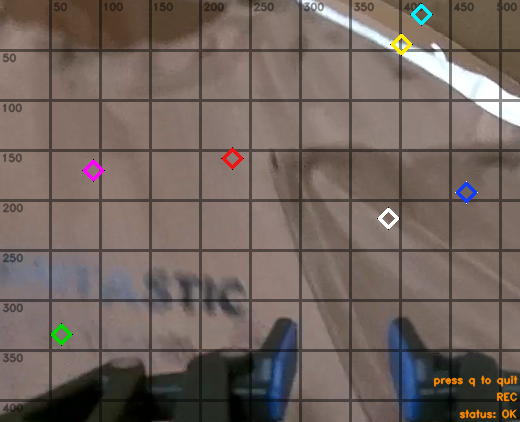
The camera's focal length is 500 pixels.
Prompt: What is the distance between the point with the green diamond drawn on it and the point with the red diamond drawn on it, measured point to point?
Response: 11.0 cm.

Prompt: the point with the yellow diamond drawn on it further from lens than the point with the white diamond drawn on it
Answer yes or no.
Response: Yes.

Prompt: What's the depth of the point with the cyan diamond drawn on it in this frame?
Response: 37.3 cm.

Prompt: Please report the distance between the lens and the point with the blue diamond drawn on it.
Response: 27.0 cm.

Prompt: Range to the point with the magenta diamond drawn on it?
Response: 20.3 cm.

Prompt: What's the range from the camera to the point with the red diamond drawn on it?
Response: 23.0 cm.

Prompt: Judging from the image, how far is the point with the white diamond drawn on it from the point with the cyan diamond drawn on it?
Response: 22.1 cm.

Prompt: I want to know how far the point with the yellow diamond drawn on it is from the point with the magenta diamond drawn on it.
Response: 22.8 cm.

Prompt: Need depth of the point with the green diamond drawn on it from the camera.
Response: 17.1 cm.

